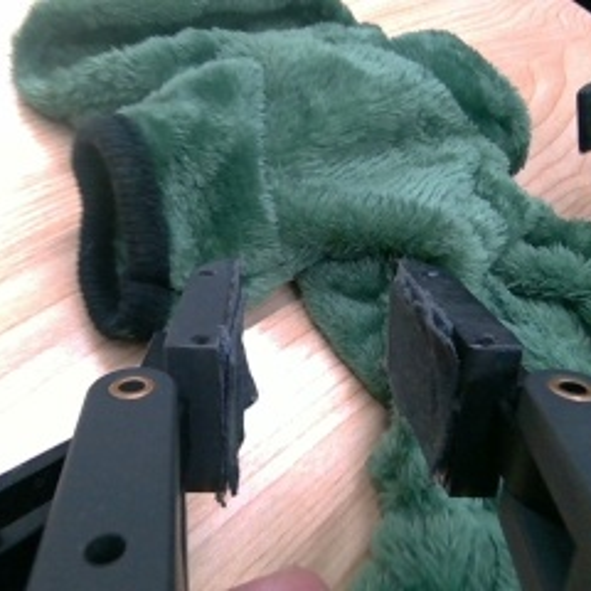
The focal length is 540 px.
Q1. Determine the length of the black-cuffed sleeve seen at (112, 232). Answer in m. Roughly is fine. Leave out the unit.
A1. 0.05

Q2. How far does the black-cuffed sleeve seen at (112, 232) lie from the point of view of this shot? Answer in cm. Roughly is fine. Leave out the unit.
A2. 13

